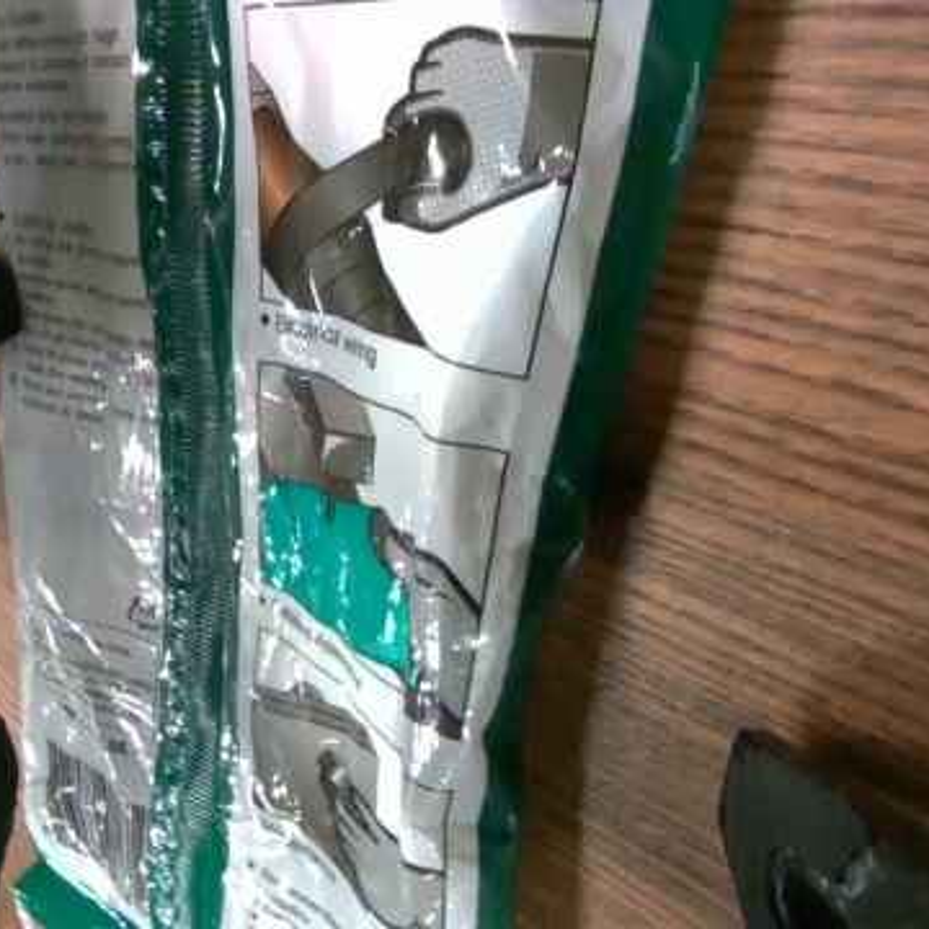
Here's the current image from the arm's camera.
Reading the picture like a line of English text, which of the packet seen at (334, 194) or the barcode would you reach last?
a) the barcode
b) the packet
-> b
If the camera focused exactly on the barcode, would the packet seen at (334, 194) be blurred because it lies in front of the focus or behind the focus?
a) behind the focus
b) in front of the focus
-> b
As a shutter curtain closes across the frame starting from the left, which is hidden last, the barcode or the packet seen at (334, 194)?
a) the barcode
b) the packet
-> b
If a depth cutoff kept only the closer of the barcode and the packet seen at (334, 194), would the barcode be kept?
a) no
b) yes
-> a
